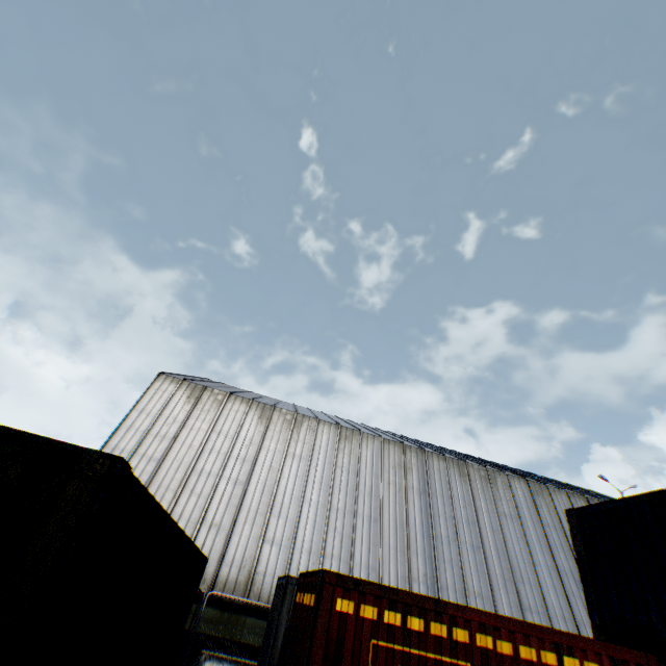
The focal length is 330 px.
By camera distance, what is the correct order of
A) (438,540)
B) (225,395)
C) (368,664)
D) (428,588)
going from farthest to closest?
(225,395), (438,540), (428,588), (368,664)

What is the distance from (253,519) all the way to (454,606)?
11.8m

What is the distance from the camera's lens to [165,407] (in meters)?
18.8

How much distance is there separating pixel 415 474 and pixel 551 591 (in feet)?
27.5

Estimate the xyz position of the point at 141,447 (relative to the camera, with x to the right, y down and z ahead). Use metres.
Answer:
(-9.67, 5.79, 16.77)

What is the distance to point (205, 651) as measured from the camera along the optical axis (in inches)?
463

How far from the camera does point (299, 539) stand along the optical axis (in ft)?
51.4

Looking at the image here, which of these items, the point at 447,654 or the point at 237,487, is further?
the point at 237,487

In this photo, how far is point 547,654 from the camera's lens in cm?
623

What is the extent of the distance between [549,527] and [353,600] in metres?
20.0

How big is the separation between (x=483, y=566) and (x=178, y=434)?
1731 cm

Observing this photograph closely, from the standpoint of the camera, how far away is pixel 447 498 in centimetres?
1942

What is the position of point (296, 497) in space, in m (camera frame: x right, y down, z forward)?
(-1.89, 8.45, 17.06)

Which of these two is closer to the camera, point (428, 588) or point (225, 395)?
point (428, 588)

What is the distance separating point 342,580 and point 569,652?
4.60 metres

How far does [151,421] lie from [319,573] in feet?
49.6

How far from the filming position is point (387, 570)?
15.7m

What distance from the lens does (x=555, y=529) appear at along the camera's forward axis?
1992 centimetres

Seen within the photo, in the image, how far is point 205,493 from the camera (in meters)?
16.0

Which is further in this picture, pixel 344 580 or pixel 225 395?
pixel 225 395

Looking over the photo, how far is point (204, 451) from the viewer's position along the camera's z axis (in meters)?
17.5

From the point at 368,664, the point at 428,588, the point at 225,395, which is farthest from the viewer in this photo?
the point at 225,395

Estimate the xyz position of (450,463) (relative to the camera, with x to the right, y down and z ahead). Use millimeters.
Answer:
(7509, 8377, 21359)
